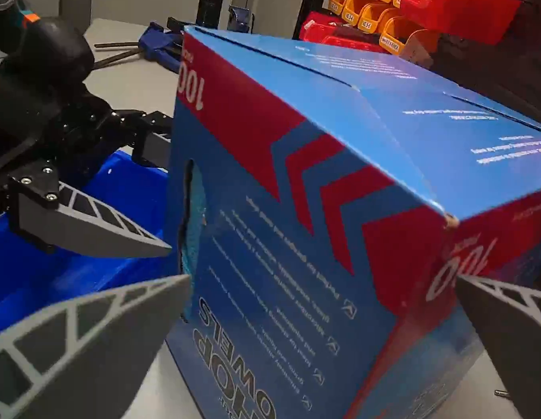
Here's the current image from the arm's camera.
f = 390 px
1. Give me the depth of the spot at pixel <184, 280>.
Looking through the camera, the spot at pixel <184, 280> is about 0.110m away.
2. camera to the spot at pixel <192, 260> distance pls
The camera is separated from the spot at pixel <192, 260> by 0.235m.
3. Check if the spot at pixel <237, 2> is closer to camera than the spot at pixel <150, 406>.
no
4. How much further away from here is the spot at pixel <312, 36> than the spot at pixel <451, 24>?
Taking the spot at pixel <451, 24> as the reference, the spot at pixel <312, 36> is farther away by 0.313m.
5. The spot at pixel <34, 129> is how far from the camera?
The camera sees the spot at pixel <34, 129> at a depth of 0.234m.
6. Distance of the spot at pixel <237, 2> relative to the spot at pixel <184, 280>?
The real-world distance between the spot at pixel <184, 280> and the spot at pixel <237, 2> is approximately 2.623m.
